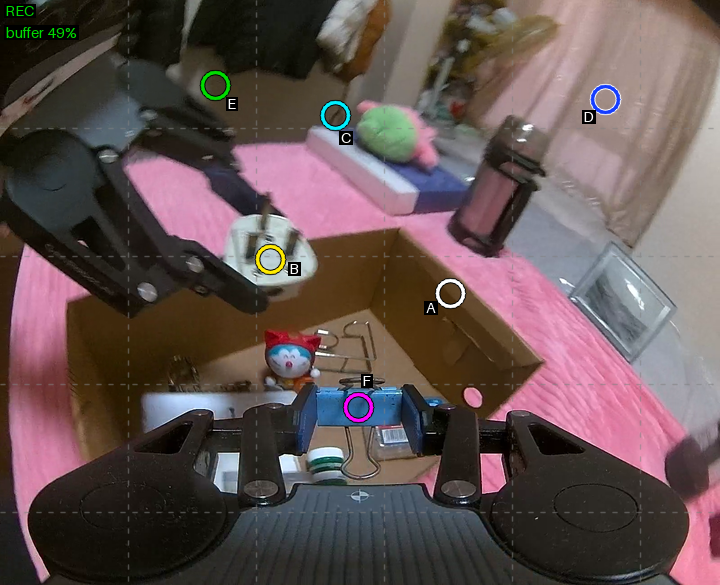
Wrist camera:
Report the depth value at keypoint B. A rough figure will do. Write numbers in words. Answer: One hundred fifty-four millimetres.
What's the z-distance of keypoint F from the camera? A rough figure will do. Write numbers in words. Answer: One hundred twenty-five millimetres.
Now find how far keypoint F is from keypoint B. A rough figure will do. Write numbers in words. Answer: Seventy-nine millimetres.
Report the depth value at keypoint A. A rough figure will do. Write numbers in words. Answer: Three hundred fifteen millimetres.
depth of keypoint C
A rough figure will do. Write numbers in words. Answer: One thousand five hundred sixty-six millimetres.
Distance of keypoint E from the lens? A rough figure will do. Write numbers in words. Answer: One thousand one hundred two millimetres.
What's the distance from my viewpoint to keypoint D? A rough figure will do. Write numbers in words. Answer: One thousand two hundred twenty-three millimetres.
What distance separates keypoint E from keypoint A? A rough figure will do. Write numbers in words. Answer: One thousand three hundred ninety-nine millimetres.
